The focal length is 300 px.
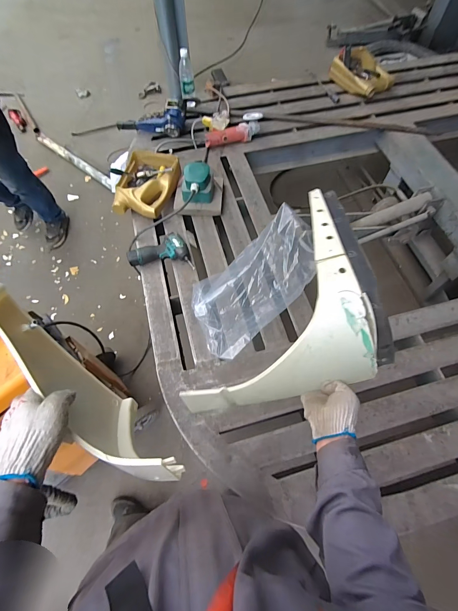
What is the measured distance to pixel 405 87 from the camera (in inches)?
62.04

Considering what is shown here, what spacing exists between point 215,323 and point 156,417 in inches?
25.05

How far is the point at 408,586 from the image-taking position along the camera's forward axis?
0.34m

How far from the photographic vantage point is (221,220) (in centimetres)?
116.8

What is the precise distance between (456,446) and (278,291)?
0.67 m

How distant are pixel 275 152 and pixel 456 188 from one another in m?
0.81

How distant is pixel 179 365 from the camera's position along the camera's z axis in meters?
0.91

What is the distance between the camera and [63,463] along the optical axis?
1.13m

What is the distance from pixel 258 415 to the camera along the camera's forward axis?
2.782 feet

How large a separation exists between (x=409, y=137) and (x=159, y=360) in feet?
4.87

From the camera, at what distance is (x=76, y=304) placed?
5.344 ft

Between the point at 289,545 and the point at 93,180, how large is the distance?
221.8 centimetres

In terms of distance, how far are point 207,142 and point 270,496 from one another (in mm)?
1374

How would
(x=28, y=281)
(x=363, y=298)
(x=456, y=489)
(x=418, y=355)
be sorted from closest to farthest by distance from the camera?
(x=363, y=298) → (x=456, y=489) → (x=418, y=355) → (x=28, y=281)

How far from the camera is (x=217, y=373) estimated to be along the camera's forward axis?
2.950ft

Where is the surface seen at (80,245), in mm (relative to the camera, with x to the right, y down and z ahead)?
(-888, -359, 1769)

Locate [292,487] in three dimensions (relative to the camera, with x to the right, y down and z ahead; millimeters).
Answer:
(165, 471, 765)

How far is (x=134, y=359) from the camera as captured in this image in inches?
57.24

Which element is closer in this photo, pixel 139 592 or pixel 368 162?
pixel 139 592

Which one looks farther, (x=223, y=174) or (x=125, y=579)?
(x=223, y=174)

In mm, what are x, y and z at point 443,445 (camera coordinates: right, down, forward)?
(588, 384, 810)

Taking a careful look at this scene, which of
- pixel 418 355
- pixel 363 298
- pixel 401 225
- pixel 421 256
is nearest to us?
pixel 363 298

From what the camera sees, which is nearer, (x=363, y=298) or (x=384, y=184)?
(x=363, y=298)
